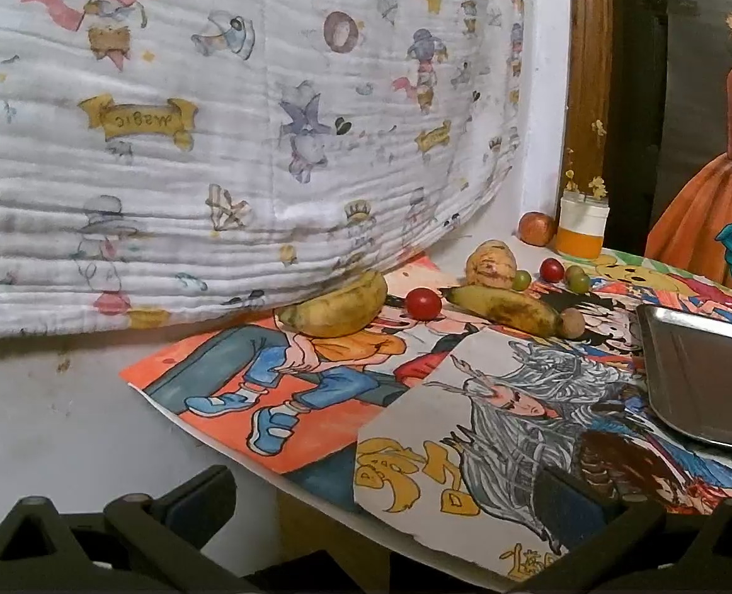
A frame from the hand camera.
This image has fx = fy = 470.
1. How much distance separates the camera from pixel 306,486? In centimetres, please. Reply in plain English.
Pixel 306,486 sits about 20.1 cm away.
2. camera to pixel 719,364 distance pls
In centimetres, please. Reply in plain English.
36.0 cm from the camera.
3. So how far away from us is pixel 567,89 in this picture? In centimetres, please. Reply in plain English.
75.7 cm.
